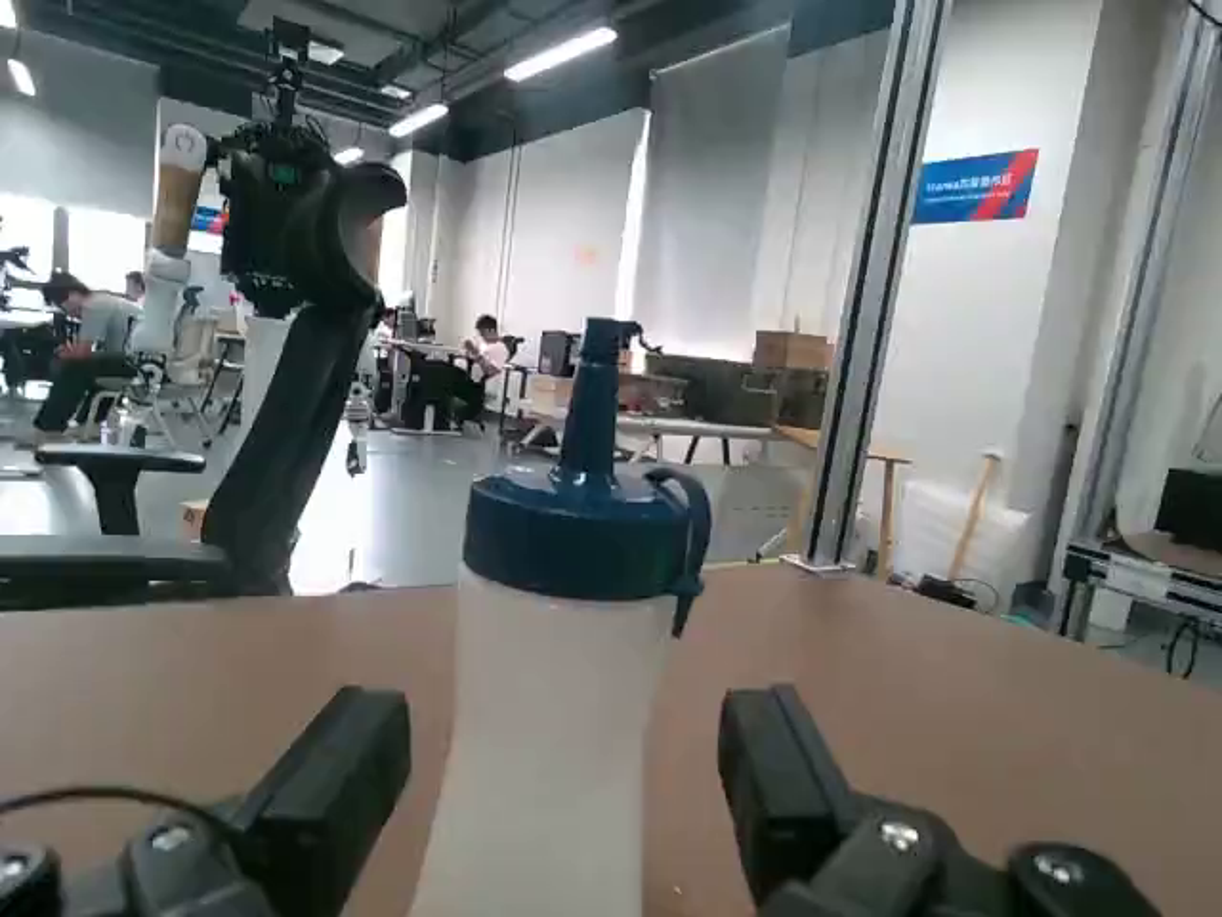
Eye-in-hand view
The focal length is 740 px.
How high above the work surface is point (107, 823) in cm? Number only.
0.0
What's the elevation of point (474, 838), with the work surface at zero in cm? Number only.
7.5
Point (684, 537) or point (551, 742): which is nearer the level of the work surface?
point (551, 742)
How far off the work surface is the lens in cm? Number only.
18.7
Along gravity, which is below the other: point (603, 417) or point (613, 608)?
point (613, 608)
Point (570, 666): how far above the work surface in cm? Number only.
12.2
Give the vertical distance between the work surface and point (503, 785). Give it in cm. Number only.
9.0
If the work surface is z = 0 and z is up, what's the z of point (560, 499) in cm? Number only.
15.6
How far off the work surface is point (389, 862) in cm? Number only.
0.0
